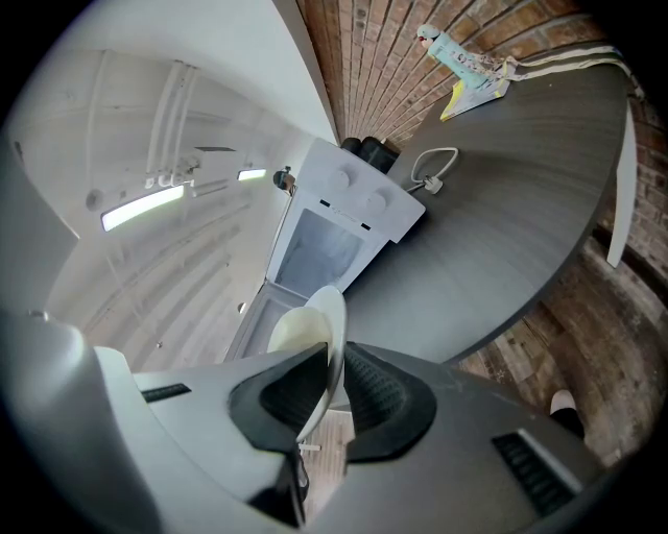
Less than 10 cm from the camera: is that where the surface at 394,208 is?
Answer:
nope
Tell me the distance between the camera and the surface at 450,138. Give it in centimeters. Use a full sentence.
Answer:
The range from the camera to the surface at 450,138 is 30.8 cm.
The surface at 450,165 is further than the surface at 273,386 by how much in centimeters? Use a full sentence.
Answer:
With the surface at 273,386 set to zero depth, the surface at 450,165 sits at 21.0 cm.
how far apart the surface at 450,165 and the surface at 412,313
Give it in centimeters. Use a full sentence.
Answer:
As the crow flies, the surface at 450,165 to the surface at 412,313 is 32.2 cm.
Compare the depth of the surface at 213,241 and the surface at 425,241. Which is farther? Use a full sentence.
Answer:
Comparing how far the surface at 213,241 and the surface at 425,241 are from the camera, the farther is the surface at 213,241.
